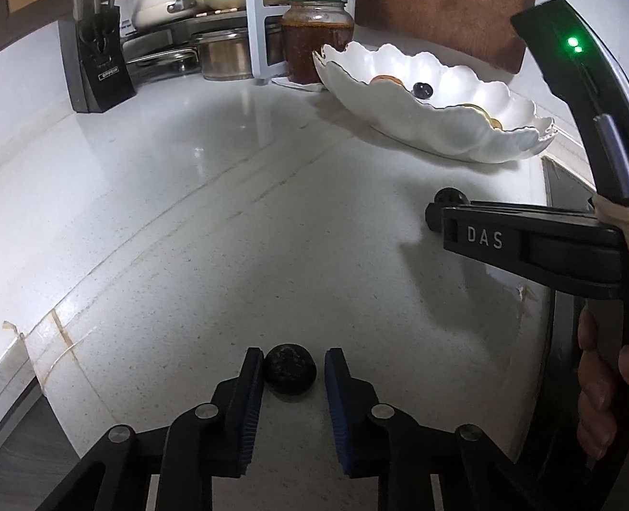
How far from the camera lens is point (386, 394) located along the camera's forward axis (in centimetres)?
11.9

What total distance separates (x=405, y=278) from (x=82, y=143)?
1.463 feet

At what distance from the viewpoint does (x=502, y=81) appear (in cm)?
32.6

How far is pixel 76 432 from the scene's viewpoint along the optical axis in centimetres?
9.1

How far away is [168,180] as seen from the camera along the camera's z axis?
0.222m

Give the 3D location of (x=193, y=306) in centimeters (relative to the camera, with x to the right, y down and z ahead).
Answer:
(-6.4, 2.6, 14.4)

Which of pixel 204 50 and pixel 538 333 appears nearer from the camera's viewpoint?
pixel 538 333

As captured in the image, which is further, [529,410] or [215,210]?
[215,210]

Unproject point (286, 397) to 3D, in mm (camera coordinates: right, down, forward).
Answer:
(-12, 61, 116)

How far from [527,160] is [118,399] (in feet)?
1.500

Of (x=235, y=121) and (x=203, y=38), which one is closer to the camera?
(x=235, y=121)

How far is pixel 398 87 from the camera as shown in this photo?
189 millimetres

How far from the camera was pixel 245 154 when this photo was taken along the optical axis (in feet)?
0.810

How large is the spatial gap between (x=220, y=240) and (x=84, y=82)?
497 mm

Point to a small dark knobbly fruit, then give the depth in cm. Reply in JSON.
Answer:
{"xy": [288, 376], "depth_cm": 11.2}

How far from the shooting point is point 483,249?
0.092 metres

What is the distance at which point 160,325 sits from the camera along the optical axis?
13.6 cm

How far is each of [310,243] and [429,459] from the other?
13.5cm
